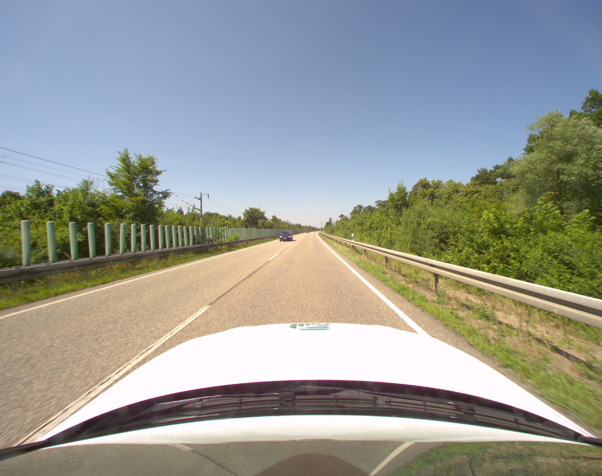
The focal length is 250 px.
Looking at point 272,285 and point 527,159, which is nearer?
point 272,285

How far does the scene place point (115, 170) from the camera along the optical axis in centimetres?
1537

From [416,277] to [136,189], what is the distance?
56.1 feet

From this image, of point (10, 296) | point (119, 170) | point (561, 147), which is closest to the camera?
point (10, 296)

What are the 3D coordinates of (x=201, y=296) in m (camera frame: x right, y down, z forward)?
(-2.36, 1.36, 6.02)

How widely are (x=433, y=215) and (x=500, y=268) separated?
19.5 feet

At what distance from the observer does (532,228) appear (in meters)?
6.72

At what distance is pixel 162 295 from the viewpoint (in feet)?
20.1

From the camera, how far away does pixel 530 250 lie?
20.3 feet

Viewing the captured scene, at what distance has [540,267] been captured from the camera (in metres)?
6.04

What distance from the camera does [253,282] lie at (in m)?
7.53

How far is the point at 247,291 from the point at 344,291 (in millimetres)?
2443

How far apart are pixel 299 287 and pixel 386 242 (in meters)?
13.9

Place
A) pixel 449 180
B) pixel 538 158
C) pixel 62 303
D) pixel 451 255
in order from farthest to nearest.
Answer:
pixel 449 180 → pixel 538 158 → pixel 451 255 → pixel 62 303

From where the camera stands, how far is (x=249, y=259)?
13.9 m

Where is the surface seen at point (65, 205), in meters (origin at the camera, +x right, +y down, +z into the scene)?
(-11.27, -1.53, 12.12)

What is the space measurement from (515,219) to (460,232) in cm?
399

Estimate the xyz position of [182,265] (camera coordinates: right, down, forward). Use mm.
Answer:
(-5443, 1253, 11651)

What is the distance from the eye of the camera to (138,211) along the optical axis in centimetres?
1585

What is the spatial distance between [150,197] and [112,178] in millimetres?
2640

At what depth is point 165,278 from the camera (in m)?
8.45

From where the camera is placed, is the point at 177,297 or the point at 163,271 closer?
the point at 177,297

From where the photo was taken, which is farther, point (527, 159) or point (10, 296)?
point (527, 159)
